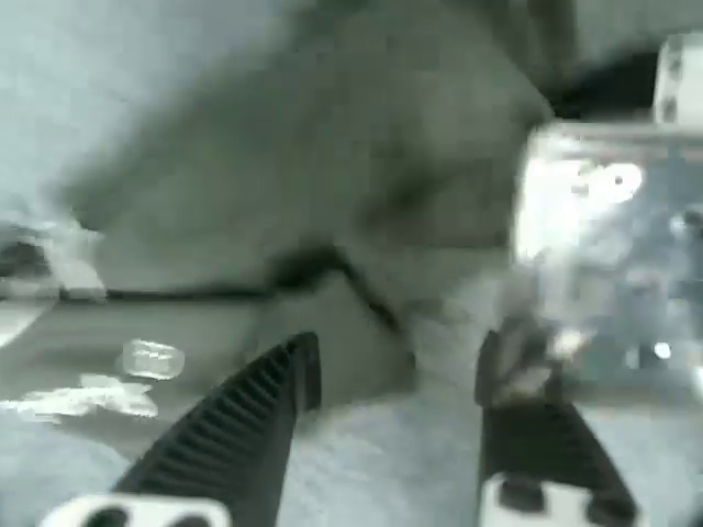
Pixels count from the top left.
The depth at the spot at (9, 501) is 25.2 cm.
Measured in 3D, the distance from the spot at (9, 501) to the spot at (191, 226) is 18.5 cm.
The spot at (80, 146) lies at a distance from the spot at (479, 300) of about 17.2 cm.
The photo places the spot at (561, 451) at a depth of 8.6 cm.
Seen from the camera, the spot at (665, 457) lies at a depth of 23.1 cm.
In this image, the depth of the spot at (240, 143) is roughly 18.6 cm.
